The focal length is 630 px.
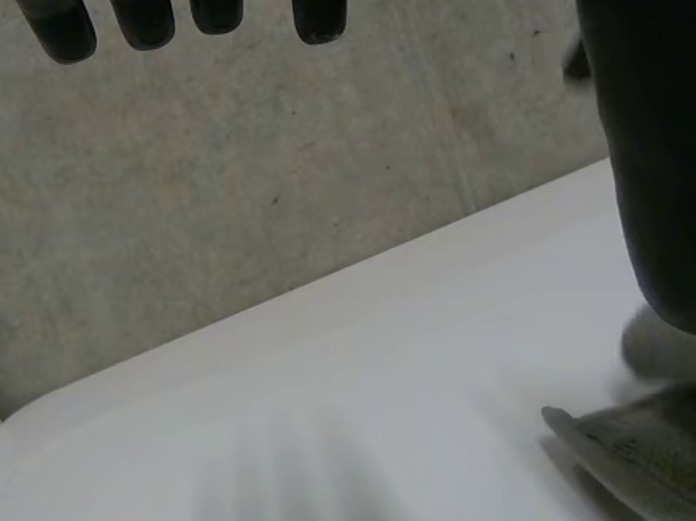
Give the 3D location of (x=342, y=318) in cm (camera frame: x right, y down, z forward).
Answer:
(-0.5, 5.1, 56.4)

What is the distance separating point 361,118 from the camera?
678 millimetres

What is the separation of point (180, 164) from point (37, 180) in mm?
145

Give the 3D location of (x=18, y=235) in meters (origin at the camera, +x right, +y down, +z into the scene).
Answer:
(-0.341, -0.026, 0.634)

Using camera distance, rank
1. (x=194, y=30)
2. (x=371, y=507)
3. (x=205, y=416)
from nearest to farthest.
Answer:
(x=371, y=507), (x=205, y=416), (x=194, y=30)

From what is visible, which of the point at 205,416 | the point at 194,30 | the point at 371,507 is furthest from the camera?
the point at 194,30

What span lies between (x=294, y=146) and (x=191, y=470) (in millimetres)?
377

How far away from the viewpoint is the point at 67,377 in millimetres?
676

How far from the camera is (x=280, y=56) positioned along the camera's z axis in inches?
25.44

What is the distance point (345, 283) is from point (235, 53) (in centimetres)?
26.7

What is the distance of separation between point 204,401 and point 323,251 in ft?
0.85

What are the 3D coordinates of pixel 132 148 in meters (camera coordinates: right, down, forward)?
(-0.224, -0.117, 0.637)

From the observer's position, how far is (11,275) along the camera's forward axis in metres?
0.64

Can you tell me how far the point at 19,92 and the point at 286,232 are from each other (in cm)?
30.6

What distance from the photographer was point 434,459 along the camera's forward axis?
0.33 m

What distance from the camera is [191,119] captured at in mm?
642

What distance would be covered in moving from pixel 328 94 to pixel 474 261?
24.2 centimetres

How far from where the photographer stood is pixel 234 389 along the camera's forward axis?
489 mm

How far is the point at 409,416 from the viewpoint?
1.223ft

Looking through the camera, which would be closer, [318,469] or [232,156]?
[318,469]

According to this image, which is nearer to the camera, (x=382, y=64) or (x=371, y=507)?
(x=371, y=507)

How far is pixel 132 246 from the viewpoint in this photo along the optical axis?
659 millimetres
